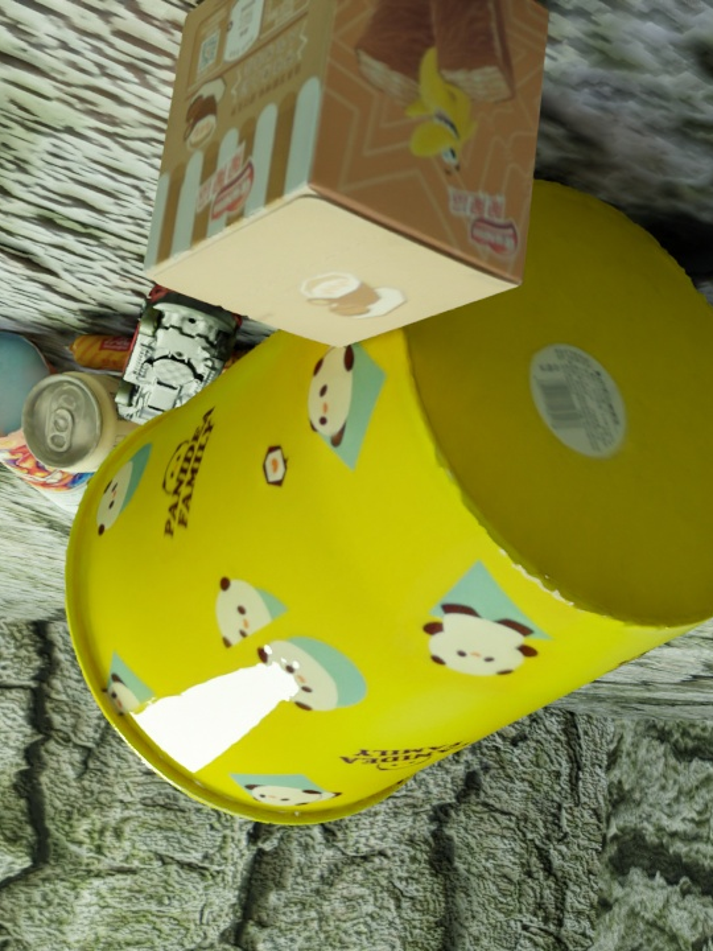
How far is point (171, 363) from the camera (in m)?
0.631
